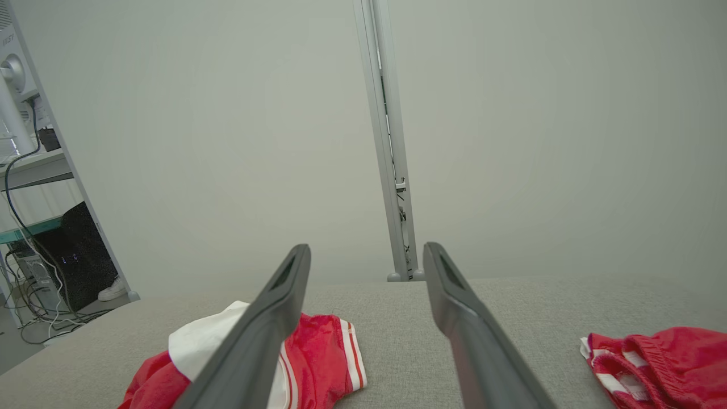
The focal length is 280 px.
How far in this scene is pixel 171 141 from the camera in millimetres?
781

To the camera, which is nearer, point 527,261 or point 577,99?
point 577,99

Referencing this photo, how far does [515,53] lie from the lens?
22.59 inches

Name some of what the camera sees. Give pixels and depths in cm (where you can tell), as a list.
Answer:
- desk [34,165]
- white shoe [112,290]: 163.8 cm
- dark computer case [79,256]: 150.6 cm

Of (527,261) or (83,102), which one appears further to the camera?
(83,102)

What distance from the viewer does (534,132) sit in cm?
61.4

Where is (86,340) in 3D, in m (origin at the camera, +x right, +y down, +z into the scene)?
(-0.482, 0.198, 0.466)

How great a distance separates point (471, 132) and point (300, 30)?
0.457m

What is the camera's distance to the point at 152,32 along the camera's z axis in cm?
69.3

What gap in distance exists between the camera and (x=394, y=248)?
0.769 meters

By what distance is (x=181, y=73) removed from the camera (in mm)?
715

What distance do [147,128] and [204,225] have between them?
0.314m

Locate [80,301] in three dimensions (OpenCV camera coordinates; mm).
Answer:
(-1631, 433, 1550)

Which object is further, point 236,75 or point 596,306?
point 236,75

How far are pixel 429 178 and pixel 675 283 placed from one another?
1.543 ft

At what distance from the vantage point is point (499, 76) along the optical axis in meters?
0.594

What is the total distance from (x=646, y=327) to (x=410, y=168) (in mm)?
517

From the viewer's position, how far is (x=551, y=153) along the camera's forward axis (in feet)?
2.029
